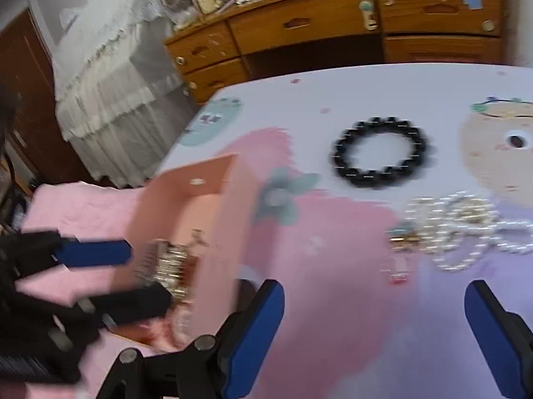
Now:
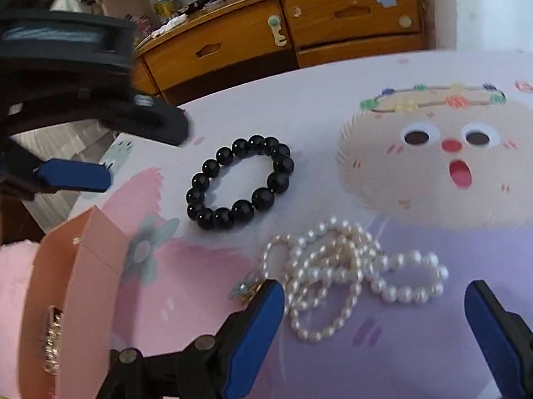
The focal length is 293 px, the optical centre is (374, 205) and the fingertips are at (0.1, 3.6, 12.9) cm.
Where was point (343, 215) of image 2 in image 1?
[469, 189]
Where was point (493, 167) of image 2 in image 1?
out of view
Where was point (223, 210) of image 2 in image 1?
[372, 172]
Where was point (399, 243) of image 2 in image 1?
[508, 214]
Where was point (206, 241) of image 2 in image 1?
[352, 194]
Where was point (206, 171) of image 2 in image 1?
[347, 139]
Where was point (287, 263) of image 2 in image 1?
[429, 217]
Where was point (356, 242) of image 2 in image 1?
[483, 208]
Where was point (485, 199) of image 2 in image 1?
out of view
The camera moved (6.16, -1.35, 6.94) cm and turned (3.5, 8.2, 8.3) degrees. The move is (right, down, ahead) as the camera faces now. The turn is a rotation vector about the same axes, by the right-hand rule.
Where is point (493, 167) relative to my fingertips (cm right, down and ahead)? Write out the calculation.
Same point in image 1: out of view, so can't triangulate
Depth ≈ 18.3 cm
Right of the camera ≈ 7.9 cm
Down from the camera ≈ -2.5 cm
Offset = (right, down, depth) - fingertips = (7.9, -2.5, 18.3) - (0.1, 3.6, 12.9) = (7.8, -6.1, 5.4) cm
Between the fingers? no
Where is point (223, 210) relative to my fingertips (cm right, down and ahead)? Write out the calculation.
Same point in image 1: (372, 172)
Lens distortion: too large to triangulate
Depth ≈ 17.4 cm
Right of the camera ≈ -9.9 cm
Down from the camera ≈ 0.3 cm
Offset = (right, down, depth) - fingertips = (-9.9, 0.3, 17.4) - (0.1, 3.6, 12.9) = (-10.0, -3.3, 4.5) cm
Between the fingers? no
